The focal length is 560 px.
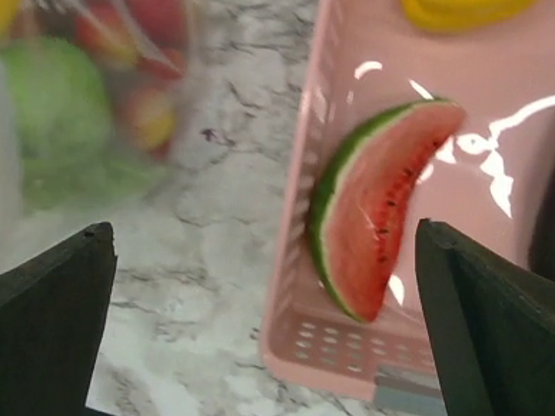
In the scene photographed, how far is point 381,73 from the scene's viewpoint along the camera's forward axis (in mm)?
360

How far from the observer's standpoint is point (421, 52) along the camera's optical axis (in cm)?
35.6

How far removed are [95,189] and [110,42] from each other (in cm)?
9.0

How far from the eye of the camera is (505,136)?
1.161ft

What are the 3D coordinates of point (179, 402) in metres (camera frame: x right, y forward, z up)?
(-0.068, 0.402, -0.135)

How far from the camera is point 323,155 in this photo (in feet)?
1.191

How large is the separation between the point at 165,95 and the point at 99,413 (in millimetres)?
232

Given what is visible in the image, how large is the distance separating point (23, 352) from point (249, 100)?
11.65 inches

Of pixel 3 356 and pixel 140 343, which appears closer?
pixel 3 356

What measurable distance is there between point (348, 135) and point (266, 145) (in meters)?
0.060

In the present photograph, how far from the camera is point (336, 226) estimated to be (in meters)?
0.335

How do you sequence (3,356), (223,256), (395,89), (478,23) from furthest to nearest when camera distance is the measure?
(223,256), (395,89), (478,23), (3,356)

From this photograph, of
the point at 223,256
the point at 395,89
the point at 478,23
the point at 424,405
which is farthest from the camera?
the point at 223,256

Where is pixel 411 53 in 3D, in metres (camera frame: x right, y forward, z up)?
(0.087, 0.356, 0.100)

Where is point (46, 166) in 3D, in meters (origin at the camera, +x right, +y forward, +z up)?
(-0.120, 0.291, 0.022)

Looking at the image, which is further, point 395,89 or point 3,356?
point 395,89

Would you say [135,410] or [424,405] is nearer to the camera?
[424,405]

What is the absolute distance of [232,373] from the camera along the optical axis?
39.5 centimetres

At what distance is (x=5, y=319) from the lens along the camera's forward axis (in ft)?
0.307

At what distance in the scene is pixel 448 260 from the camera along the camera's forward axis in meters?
0.120

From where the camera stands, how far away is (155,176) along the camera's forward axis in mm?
381

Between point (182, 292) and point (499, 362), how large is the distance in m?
0.320

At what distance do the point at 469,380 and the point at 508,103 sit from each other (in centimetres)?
28.5
